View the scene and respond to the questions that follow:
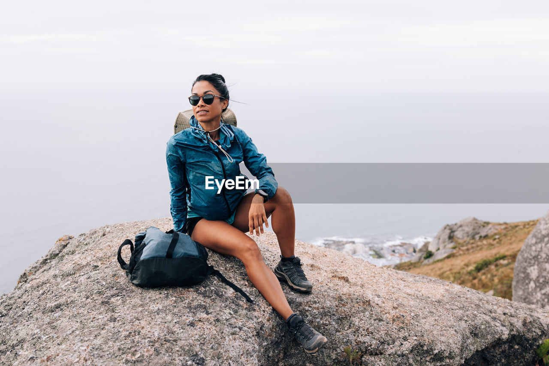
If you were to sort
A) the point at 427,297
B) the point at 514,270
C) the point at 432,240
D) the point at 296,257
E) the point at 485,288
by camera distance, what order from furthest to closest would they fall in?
the point at 432,240 > the point at 485,288 > the point at 514,270 > the point at 427,297 > the point at 296,257

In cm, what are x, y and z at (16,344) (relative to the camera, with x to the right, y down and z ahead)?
(-276, 173, 384)

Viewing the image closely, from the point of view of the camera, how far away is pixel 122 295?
4.39m

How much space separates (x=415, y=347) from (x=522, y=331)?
2734 mm

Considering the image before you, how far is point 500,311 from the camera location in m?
6.52

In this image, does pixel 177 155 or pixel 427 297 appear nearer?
pixel 177 155

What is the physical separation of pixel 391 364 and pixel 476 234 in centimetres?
5077

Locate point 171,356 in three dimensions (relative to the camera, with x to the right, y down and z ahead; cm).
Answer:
(-105, 176, 364)

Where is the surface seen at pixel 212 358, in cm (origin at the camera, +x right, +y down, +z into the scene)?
(-65, 185, 377)

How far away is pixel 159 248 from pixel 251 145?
1851 mm

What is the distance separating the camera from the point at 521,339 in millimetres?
6238

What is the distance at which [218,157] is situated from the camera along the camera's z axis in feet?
15.6

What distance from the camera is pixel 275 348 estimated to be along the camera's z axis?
14.6ft

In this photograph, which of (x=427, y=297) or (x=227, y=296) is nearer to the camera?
(x=227, y=296)

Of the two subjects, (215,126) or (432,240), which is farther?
(432,240)

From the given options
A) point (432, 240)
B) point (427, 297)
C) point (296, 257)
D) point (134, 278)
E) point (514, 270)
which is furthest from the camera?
point (432, 240)

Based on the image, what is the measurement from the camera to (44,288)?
5047 mm

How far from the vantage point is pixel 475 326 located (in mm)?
5770

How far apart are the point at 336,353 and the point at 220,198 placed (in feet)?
8.63

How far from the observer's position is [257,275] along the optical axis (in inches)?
183

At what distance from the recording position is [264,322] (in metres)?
4.45

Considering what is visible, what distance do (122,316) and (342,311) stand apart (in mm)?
2965

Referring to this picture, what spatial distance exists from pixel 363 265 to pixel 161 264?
16.1 ft
